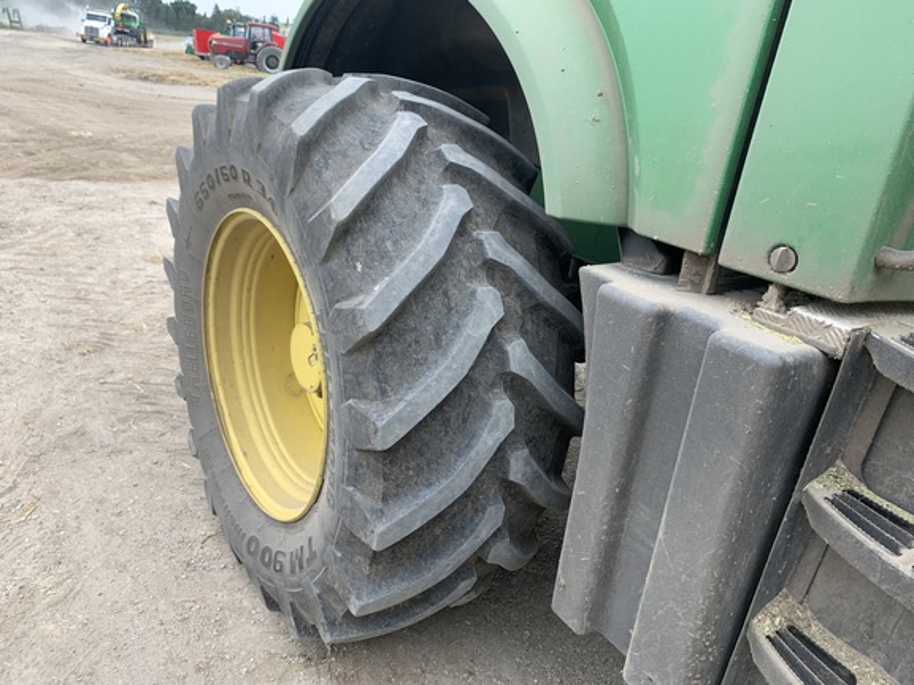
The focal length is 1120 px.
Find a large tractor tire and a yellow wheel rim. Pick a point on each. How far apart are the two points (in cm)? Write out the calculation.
Large tractor tire: at (370, 346), depth ~ 256.5 cm
Yellow wheel rim: at (264, 365), depth ~ 362.4 cm
Gap across the image ~ 43.1 cm
Depth gap = 362.4 - 256.5 = 105.9 cm
Straight-line distance = sqrt(gap across the image**2 + depth gap**2) = sqrt(43.1**2 + 105.9**2) = 114.3 cm
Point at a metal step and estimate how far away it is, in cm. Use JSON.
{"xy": [864, 531], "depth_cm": 209.1}
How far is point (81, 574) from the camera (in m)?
3.405
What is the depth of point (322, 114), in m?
2.651
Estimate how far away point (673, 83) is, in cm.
223.4
